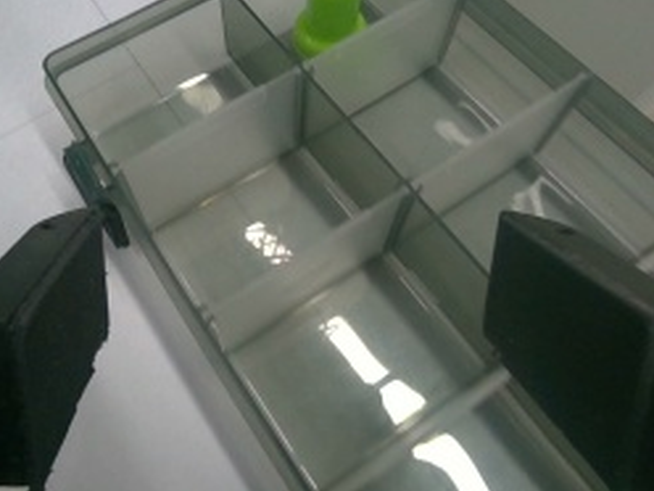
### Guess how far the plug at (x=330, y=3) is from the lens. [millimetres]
187 mm

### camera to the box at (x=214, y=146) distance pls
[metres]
0.17 m

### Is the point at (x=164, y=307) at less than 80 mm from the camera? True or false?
false

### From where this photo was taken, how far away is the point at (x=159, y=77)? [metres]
0.21 m

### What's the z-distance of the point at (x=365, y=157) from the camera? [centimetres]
16 cm

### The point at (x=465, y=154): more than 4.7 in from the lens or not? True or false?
true

